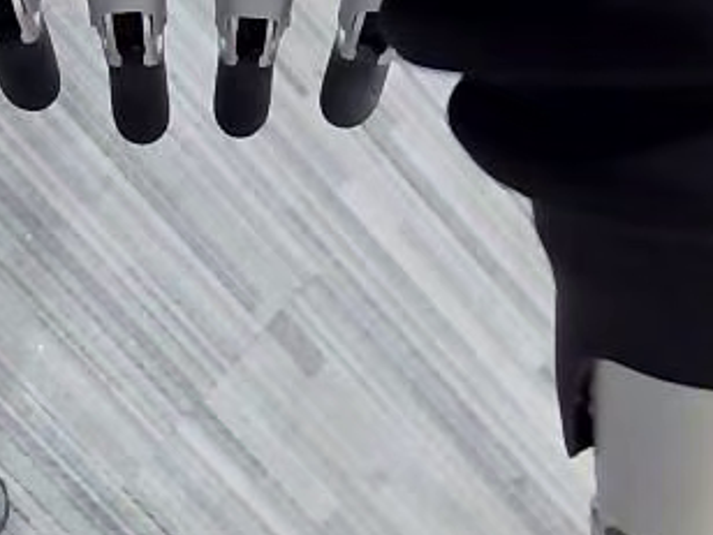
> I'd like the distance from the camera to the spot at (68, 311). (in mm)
About 561 mm.
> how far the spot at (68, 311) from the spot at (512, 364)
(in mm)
About 462 mm.
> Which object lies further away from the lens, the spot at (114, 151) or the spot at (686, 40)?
The spot at (114, 151).
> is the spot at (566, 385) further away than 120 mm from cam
Nope.
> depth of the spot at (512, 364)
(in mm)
About 779 mm.
